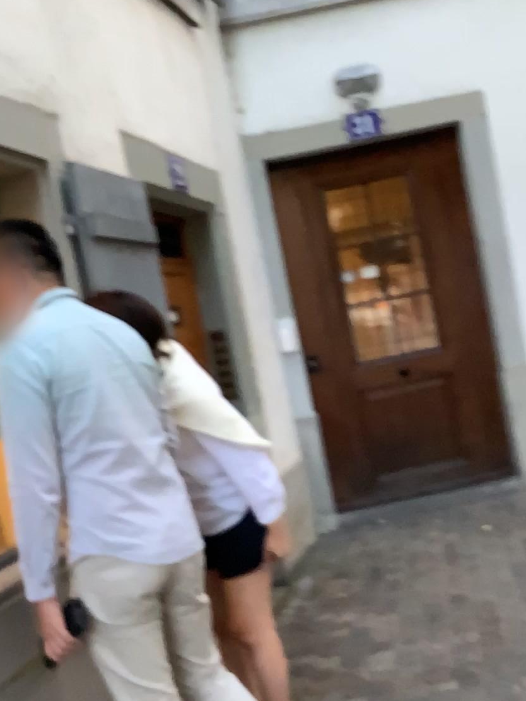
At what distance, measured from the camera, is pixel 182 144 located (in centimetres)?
446

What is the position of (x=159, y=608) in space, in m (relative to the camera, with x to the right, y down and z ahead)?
(-0.25, 0.61, 2.43)

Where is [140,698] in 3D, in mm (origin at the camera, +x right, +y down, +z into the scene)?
(-287, 814, 2388)

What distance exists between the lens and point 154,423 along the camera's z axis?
2480 mm

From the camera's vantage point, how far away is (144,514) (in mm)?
2404

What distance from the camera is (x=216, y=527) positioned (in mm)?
2999

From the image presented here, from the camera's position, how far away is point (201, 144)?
4.75 meters

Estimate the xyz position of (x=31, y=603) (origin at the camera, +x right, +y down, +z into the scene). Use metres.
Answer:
(-0.55, 0.60, 2.46)

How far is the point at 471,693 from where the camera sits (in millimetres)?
3294

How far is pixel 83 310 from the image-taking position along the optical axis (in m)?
2.59

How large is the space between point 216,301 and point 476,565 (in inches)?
68.5

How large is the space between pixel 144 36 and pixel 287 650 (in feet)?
8.66

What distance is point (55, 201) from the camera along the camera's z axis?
11.0 ft

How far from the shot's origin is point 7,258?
2.55 m
